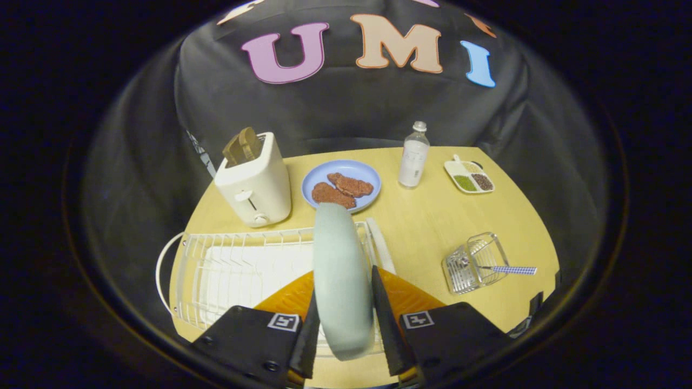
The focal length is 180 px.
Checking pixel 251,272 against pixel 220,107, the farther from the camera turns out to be pixel 220,107.
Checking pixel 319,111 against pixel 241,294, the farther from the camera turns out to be pixel 319,111.
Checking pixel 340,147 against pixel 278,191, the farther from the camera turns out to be pixel 340,147.
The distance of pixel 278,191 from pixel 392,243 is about 254 mm.
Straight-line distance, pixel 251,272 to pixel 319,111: 622 mm.
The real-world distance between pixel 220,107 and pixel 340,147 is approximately 555 mm.
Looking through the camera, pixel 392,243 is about 340 mm away.
